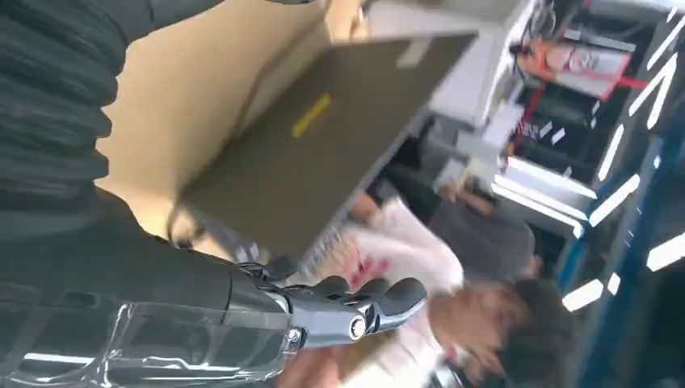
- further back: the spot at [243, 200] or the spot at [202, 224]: spot at [202, 224]
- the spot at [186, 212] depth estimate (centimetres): 50
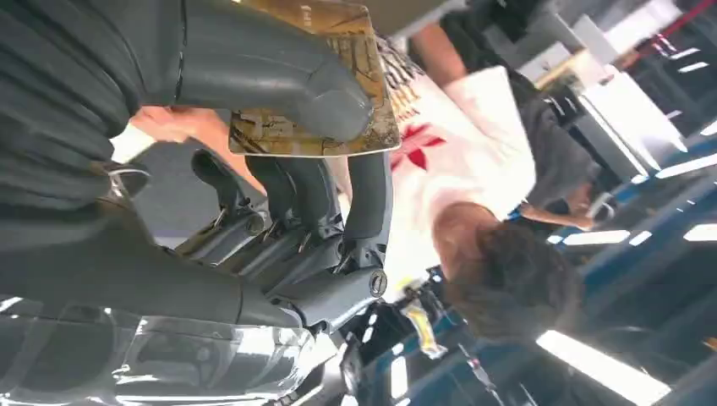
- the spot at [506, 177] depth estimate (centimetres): 80
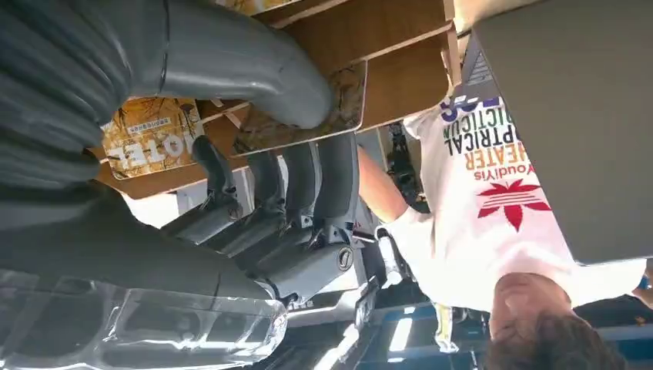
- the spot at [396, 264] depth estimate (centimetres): 216
